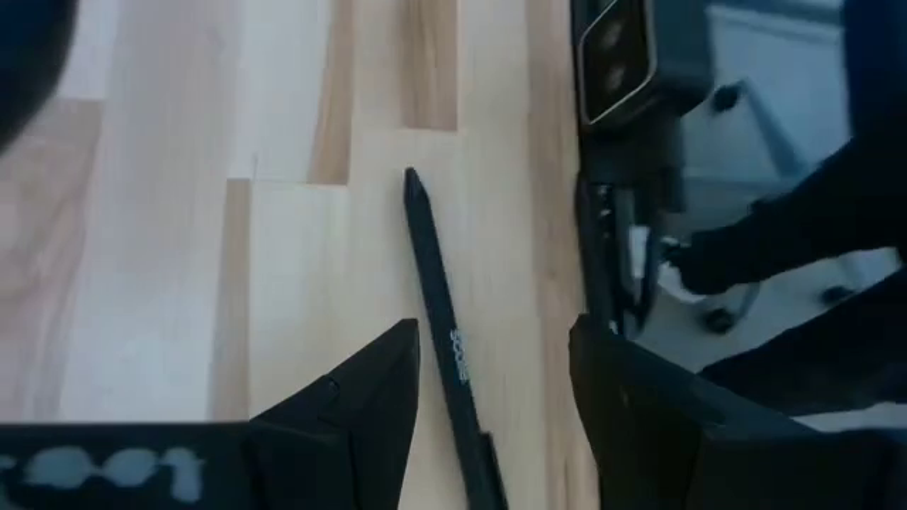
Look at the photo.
Query: A tray lid slides in from the camera's right side. Which is hidden first: the white shoe located at (669, 275) or the black pen located at (476, 455)?
Result: The white shoe
Query: To centre the white shoe located at (669, 275) by extending the frame, which side should I extend, right or left?
Result: Right
